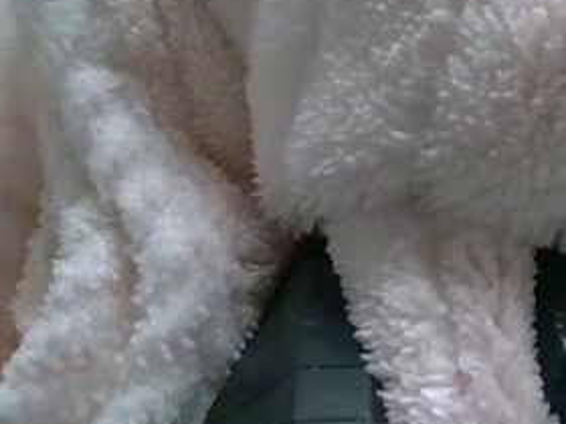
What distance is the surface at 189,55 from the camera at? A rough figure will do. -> 9 cm.
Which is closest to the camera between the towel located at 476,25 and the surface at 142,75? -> The towel located at 476,25.
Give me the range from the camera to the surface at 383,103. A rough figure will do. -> 6 cm.
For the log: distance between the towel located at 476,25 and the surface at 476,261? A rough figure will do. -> 2 cm.
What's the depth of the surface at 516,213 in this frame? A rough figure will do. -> 6 cm.
